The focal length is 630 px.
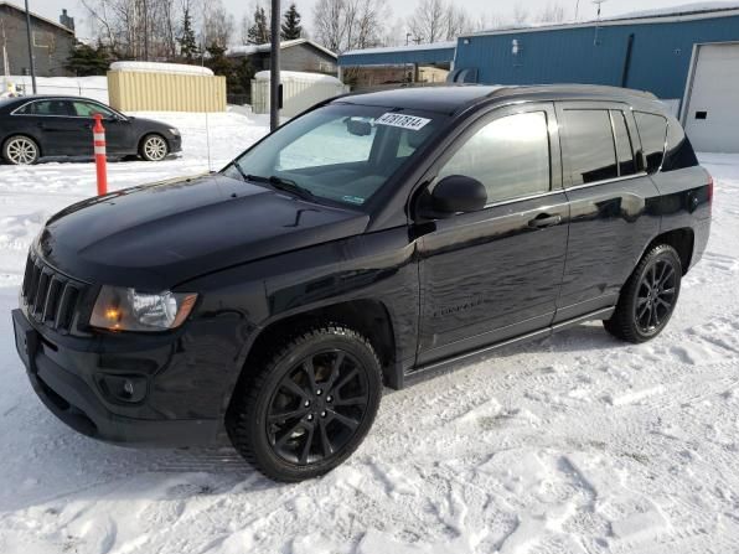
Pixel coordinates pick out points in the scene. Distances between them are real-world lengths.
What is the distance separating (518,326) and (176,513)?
81.6 inches

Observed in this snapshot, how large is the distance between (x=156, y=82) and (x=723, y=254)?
24135 mm

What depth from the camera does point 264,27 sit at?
2574 inches

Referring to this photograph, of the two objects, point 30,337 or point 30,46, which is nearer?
point 30,337

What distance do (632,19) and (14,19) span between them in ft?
164

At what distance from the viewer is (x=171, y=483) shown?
9.41ft

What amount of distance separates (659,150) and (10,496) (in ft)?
14.4

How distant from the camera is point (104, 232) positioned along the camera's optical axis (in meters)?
2.88

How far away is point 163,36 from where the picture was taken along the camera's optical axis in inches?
2123

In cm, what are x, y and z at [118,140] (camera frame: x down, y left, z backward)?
(-273, 503, -1269)

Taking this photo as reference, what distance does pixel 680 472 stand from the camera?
3.04m

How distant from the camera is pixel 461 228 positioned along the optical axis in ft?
10.5

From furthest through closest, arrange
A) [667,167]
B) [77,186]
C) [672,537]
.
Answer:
1. [77,186]
2. [667,167]
3. [672,537]

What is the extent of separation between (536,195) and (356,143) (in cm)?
108

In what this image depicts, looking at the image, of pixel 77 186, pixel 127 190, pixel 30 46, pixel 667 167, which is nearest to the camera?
pixel 127 190

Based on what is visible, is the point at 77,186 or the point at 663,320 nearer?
the point at 663,320

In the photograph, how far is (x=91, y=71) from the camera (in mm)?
47151

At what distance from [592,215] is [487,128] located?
36.5 inches

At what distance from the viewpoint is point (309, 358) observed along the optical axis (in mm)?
2765

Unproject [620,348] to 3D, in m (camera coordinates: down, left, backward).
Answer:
(0.51, -1.79, -4.50)

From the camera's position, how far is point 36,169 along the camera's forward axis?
11127 mm

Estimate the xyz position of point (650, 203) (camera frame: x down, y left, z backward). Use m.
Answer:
(-0.49, -1.89, -4.23)

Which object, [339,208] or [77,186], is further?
[77,186]
